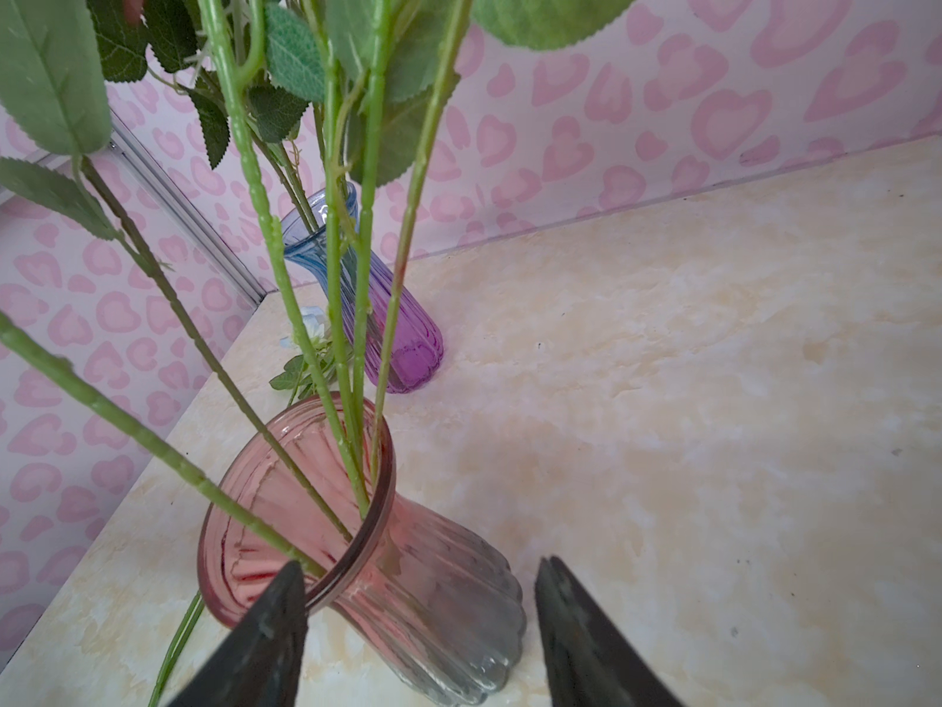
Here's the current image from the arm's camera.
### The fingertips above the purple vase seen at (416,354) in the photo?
no

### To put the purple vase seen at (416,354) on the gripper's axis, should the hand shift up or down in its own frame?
down

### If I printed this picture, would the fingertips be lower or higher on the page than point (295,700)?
higher

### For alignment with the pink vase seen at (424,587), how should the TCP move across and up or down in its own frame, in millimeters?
right 5mm / down 113mm

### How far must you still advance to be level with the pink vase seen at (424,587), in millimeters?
76mm

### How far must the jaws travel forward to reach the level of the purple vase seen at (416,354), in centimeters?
35.2cm

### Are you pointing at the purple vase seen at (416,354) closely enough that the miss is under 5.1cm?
no

